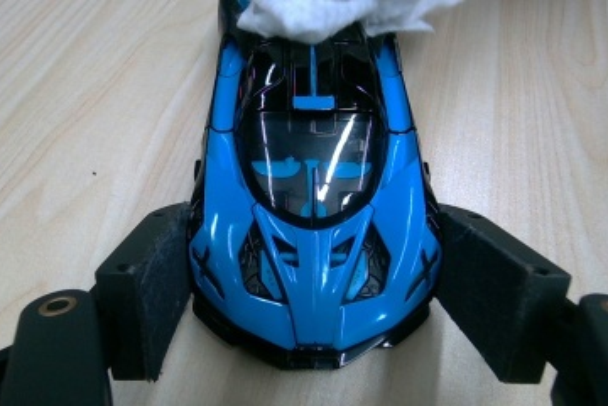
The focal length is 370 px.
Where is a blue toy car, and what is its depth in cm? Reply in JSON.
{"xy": [314, 246], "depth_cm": 8.2}
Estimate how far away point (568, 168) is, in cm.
12.9
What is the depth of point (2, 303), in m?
0.112
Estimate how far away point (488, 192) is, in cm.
12.5
